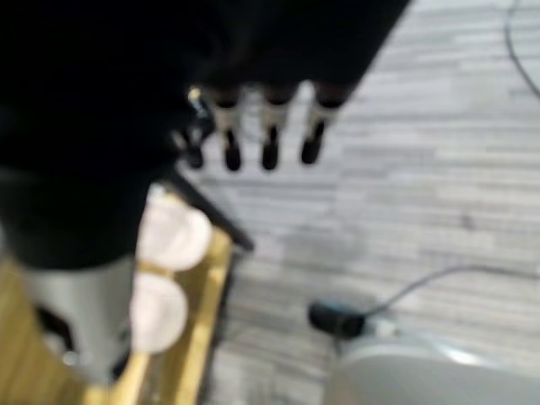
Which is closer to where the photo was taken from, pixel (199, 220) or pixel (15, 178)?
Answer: pixel (15, 178)
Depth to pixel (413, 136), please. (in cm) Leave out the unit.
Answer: 70.4
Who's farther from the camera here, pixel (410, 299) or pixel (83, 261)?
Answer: pixel (410, 299)
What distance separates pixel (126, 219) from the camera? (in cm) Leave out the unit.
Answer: 11.1
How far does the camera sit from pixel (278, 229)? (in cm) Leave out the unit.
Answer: 72.2
